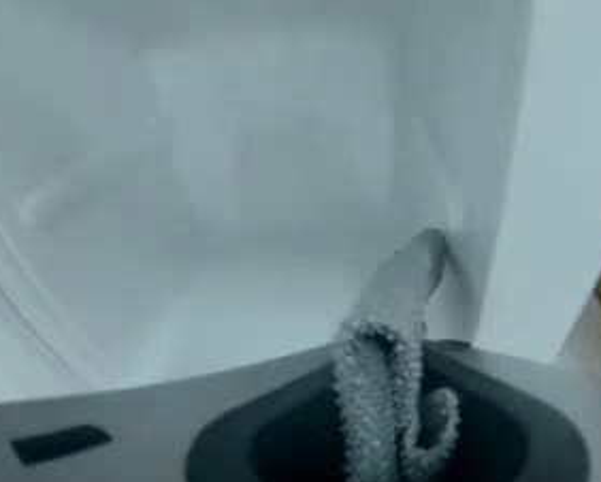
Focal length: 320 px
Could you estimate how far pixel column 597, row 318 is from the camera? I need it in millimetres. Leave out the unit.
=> 211
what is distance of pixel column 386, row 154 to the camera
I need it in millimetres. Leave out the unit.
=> 235
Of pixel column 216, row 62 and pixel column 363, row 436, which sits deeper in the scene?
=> pixel column 216, row 62
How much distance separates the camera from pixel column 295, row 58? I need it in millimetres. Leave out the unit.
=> 208
